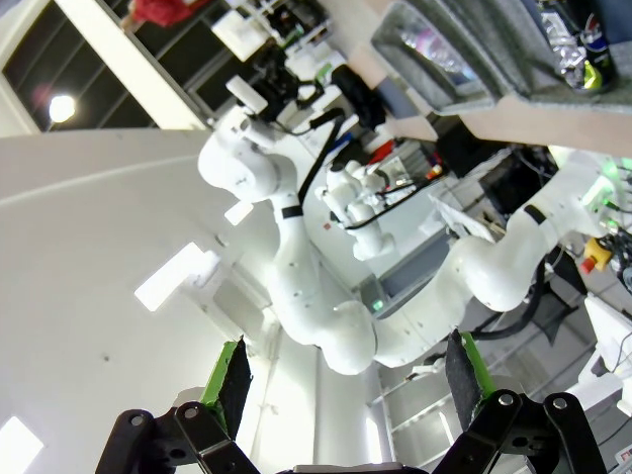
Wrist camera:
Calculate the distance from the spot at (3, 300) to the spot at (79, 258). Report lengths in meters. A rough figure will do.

approx 0.63 m

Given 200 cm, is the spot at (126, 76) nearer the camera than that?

No.

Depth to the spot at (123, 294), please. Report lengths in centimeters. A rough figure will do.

The depth is 196 cm.

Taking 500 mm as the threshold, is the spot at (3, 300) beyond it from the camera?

Yes.

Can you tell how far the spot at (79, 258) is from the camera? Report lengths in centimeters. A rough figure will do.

I'd say 181 cm.

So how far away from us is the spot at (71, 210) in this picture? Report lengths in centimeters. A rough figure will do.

The depth is 196 cm.

